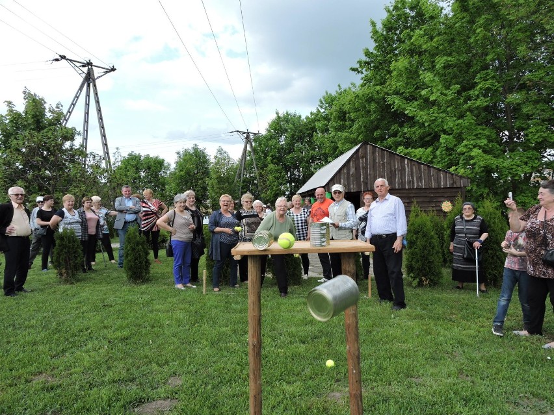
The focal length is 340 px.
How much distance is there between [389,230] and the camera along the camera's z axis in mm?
5449

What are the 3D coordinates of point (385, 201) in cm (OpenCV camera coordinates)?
(173, -10, 546)

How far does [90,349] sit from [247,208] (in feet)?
13.3

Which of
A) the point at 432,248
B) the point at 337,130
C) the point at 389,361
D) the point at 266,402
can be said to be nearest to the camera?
the point at 266,402

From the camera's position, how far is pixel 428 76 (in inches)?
648

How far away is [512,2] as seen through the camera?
13.1 m

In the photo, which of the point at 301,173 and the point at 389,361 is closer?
the point at 389,361

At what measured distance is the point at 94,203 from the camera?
9.12 m

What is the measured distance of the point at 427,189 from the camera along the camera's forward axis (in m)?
16.6

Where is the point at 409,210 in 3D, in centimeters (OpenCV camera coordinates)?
(641, 16, 1658)

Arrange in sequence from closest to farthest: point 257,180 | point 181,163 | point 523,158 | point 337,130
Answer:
point 523,158
point 337,130
point 257,180
point 181,163

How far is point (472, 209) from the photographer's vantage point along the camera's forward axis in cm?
670

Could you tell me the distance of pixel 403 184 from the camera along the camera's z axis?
1648 centimetres

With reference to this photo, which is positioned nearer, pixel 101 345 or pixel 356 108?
pixel 101 345

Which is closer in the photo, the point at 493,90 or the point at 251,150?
the point at 493,90

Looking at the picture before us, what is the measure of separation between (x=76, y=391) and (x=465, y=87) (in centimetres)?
1947

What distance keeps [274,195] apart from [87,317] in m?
32.0

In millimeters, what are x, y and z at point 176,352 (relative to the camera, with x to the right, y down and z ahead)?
(-1107, 1604, 3770)

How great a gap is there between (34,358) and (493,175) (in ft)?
60.0

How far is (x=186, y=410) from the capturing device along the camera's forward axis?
8.88ft

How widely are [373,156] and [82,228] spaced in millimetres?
12828

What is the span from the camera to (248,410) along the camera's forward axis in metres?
2.74

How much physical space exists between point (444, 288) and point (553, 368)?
3.64m
